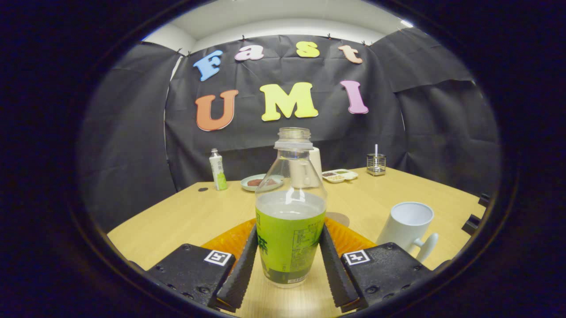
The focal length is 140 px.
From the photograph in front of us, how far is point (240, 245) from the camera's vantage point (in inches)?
3.43

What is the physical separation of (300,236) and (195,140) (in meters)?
0.946

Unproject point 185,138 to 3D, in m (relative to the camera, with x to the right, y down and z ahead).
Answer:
(-0.687, -0.181, 0.764)

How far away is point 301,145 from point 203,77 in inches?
46.37

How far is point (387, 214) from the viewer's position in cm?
26.7

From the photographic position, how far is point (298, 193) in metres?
0.102

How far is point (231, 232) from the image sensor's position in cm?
10.5

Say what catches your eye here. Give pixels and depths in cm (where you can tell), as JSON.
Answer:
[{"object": "light wooden table", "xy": [185, 216], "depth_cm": 31.6}, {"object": "orange coaster", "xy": [225, 242], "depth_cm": 8.8}, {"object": "plate", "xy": [261, 181]}, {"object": "small white-green bottle", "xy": [217, 170], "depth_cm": 59.0}, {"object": "white cup", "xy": [409, 225]}, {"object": "wire holder", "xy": [376, 163]}]

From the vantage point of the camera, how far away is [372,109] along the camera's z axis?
2.639ft

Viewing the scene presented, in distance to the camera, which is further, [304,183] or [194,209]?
[194,209]

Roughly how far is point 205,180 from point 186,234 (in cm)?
65.5

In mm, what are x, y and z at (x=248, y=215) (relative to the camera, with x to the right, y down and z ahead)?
(-105, 168, 351)

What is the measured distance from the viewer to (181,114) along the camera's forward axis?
2.448ft

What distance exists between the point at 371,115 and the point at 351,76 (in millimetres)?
378

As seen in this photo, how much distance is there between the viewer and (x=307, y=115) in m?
0.811

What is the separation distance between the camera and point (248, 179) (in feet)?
2.211

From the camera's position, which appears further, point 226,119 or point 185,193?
point 226,119

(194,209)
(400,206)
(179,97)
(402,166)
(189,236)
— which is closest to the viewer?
(400,206)
